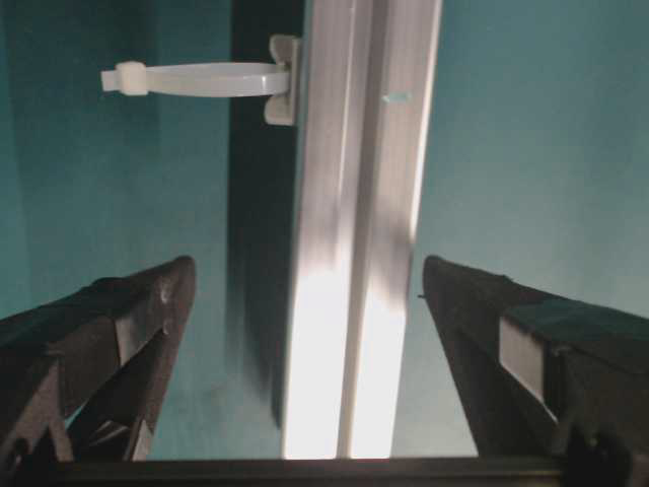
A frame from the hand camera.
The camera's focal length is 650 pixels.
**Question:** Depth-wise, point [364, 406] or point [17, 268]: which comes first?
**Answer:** point [364, 406]

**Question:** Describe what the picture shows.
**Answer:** A shiny silver vertical bar stands between two dark gripper fingers, with a white cable tie on a small mount at its upper left and a teal surface behind.

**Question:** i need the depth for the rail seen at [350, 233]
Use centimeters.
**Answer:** 14.9

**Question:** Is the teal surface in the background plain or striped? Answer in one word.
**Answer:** Plain

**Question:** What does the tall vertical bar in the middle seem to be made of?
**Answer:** It seems to be made of a silvery metal, possibly aluminium.

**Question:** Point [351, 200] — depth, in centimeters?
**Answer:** 14.6

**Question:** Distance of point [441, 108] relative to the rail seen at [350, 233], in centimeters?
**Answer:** 6.7

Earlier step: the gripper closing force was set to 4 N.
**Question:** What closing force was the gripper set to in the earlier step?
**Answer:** The gripper closing force was set to 4 N.

